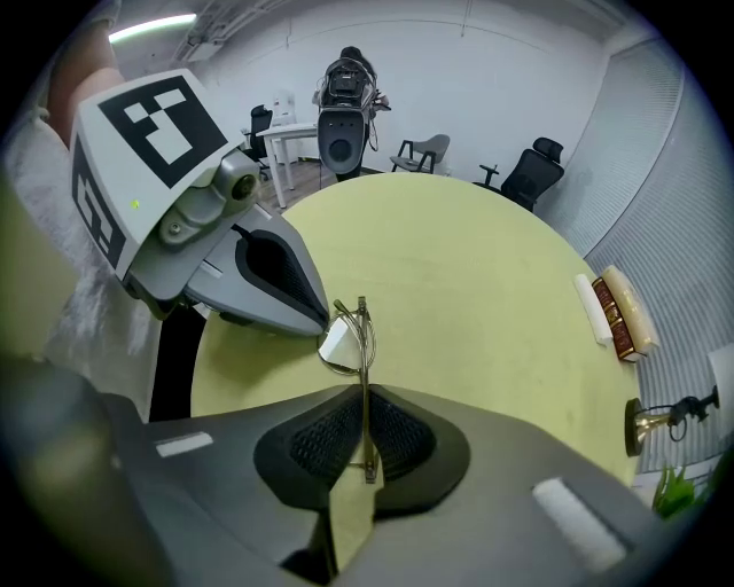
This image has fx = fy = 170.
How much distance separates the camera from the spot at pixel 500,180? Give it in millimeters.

Depth: 1454 mm.

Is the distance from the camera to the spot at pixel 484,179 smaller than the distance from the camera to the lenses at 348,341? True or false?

False.

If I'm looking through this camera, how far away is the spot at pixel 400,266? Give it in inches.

That's 8.5 in.

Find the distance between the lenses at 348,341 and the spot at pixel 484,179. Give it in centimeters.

My estimate is 243.1 cm.

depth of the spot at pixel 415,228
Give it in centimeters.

Roughly 27.1 cm.

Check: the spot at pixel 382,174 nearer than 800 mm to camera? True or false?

True.

